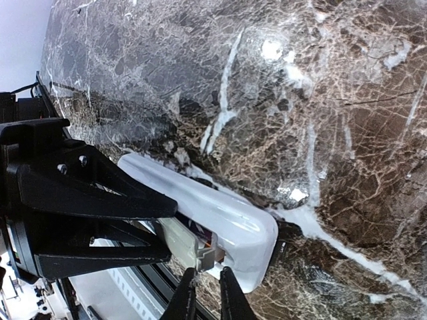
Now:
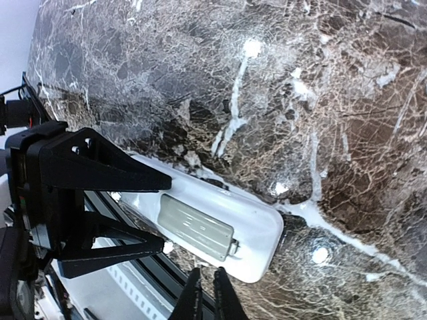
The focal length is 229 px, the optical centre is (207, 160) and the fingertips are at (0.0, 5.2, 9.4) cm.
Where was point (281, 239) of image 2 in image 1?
[274, 249]
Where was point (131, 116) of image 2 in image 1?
[126, 112]
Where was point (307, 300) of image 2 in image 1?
[302, 318]
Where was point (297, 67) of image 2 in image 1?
[291, 50]
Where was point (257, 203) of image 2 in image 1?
[247, 207]
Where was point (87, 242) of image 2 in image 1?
[79, 239]
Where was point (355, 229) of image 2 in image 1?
[359, 242]
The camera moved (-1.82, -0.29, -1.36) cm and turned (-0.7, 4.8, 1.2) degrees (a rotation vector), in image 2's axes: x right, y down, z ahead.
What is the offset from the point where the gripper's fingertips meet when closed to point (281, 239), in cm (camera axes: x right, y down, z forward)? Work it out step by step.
Same point in image 1: (274, 249)
Lens distortion: noticeable, but triangulation still works here
With the camera's turn undone = (274, 249) rotated by (0.7, -4.8, -1.2) degrees = (255, 243)
Disparity in x = 255 - 281 = -26 px
Pixels from centre = 255 - 207 = 48 px
Depth = (focal length × move right - pixels from centre × move ahead) / disparity = (229 × (-1.82) - 48 × (-1.36)) / (-26) = (-416.78 - (-65.28)) / (-26) = -351.5 / (-26) = 13.5 cm
Right of the camera ≈ 4.8 cm
Down from the camera ≈ 5.0 cm
Offset = (right, down, depth) - fingertips = (4.8, 5.0, 13.5) - (0.0, 5.2, 9.4) = (4.8, -0.2, 4.1) cm
Between the fingers? no
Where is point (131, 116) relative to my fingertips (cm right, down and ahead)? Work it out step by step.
Same point in image 1: (126, 112)
Lens distortion: small
With the camera's turn undone = (126, 112) rotated by (0.7, -4.8, -1.2) degrees = (102, 109)
Disparity in x = 102 - 131 = -29 px
Pixels from centre = 102 - 207 = -105 px
Depth = (focal length × move right - pixels from centre × move ahead) / disparity = (229 × (-1.82) - (-105) × (-1.36)) / (-29) = (-416.78 - 142.8) / (-29) = -559.58 / (-29) = 19.3 cm
Right of the camera ≈ -6.7 cm
Down from the camera ≈ -3.9 cm
Offset = (right, down, depth) - fingertips = (-6.7, -3.9, 19.3) - (0.0, 5.2, 9.4) = (-6.7, -9.1, 9.9) cm
Between the fingers? no
